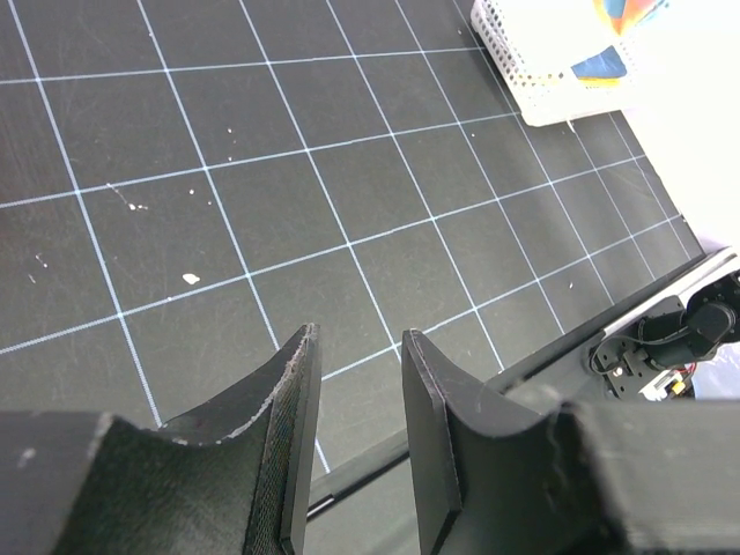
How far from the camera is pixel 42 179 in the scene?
354mm

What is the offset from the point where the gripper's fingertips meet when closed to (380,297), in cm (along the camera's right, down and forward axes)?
(1.3, -0.1, 29.4)

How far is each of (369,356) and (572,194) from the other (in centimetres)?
38.6

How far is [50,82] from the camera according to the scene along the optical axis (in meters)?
0.38

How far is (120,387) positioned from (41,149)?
204 millimetres

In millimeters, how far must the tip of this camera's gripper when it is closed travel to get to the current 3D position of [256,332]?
254

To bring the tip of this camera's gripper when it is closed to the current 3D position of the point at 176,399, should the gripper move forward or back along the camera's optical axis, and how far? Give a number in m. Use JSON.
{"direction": "forward", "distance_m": 0.194}

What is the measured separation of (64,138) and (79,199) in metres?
0.06

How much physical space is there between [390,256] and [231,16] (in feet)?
1.00

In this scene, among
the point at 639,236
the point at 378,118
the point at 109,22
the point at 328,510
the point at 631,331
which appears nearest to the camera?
the point at 328,510

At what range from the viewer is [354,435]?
39.0cm

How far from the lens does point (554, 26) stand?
0.60 metres

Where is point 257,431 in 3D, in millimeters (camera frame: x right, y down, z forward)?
(-17, 22, 67)

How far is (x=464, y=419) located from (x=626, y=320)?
23.25 inches

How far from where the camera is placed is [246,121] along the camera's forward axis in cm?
44.5

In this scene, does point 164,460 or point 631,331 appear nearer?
point 164,460

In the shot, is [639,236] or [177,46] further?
[639,236]

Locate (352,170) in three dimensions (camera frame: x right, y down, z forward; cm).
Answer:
(-2.0, -11.5, 47.7)

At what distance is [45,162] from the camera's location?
0.36 m

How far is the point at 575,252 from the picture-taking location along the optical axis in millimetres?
580

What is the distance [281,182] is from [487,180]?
25.8cm

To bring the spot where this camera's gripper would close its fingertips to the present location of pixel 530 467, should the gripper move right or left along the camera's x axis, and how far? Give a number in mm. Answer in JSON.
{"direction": "right", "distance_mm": 19}

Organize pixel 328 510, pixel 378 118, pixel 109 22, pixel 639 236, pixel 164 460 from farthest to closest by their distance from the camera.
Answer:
pixel 639 236 > pixel 378 118 > pixel 109 22 > pixel 328 510 > pixel 164 460

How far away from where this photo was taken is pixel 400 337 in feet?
1.44

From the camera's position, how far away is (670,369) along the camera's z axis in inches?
22.10

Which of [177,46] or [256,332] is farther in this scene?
[177,46]

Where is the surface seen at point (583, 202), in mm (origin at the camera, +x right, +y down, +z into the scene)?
(291, -105, 618)
